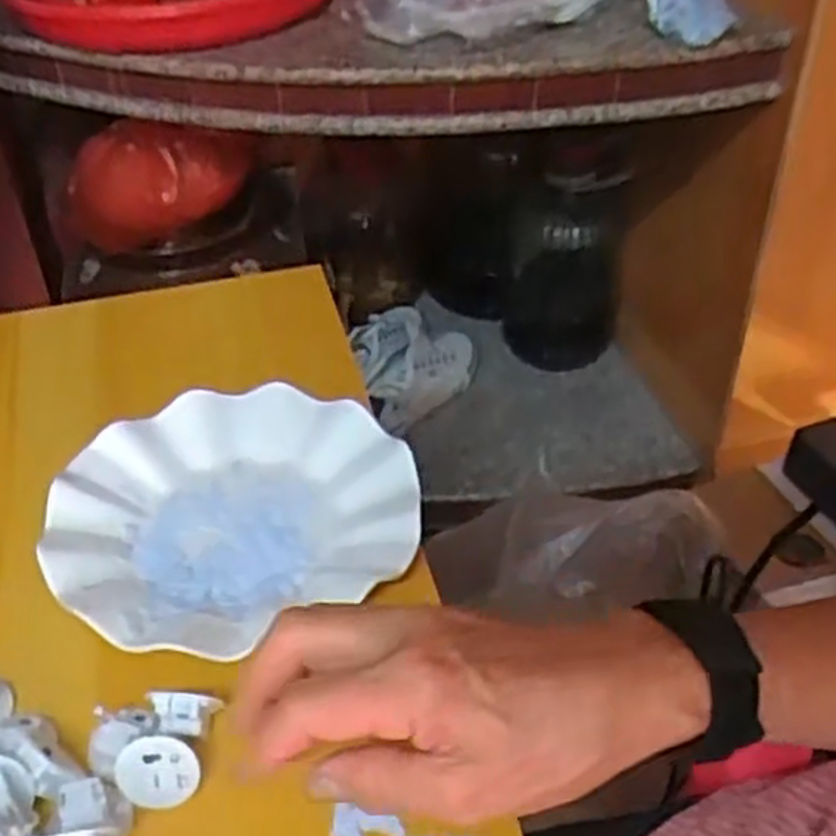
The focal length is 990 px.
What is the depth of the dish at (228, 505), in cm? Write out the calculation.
Opposite edges: (42, 522), (420, 522)
Actual span: about 19.4 cm
Apparent span = 420 - 42 = 378 px
Distance from the camera = focal length * actual span / apparent span = 990 * 19.4 / 378 = 50.8 cm
